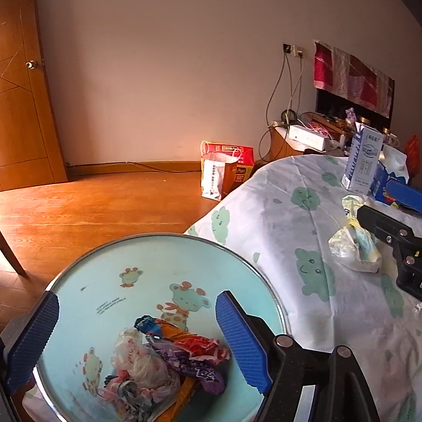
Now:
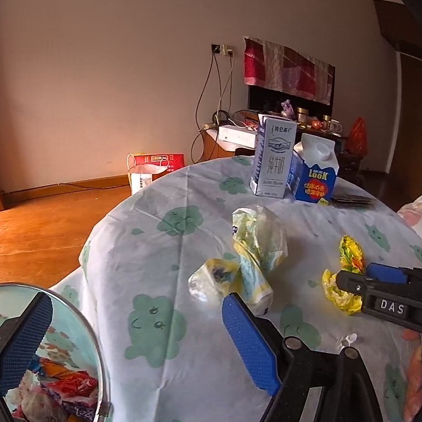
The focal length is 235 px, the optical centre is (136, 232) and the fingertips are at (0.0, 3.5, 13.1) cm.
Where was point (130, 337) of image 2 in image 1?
[302, 279]
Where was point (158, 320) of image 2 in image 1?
[317, 268]
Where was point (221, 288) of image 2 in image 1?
[357, 247]
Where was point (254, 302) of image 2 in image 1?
[371, 261]
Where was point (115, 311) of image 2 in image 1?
[284, 258]
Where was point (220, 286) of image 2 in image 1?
[356, 245]
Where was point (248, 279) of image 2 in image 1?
[364, 246]
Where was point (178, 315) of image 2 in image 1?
[327, 266]
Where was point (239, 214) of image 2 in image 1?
[348, 200]
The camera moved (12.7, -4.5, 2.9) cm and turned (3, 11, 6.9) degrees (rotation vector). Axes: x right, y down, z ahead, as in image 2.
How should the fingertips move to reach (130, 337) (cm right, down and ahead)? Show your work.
In image 1: (302, 279)
Lens distortion: too large to triangulate
Depth: about 16.9 cm
Right of the camera: about -0.5 cm
Down from the camera: about 8.1 cm
From the fingertips = (right, down, depth) - fingertips = (-0.5, 8.1, 16.9) - (0.0, 3.5, 13.1) = (-0.5, 4.6, 3.8) cm
Would closing now pinch that exact spot? no
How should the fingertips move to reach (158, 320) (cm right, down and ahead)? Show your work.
In image 1: (317, 268)
Lens distortion: too large to triangulate
Depth: about 18.0 cm
Right of the camera: about 1.8 cm
Down from the camera: about 7.1 cm
From the fingertips = (right, down, depth) - fingertips = (1.8, 7.1, 18.0) - (0.0, 3.5, 13.1) = (1.8, 3.6, 4.9) cm
Would closing now pinch that exact spot? no
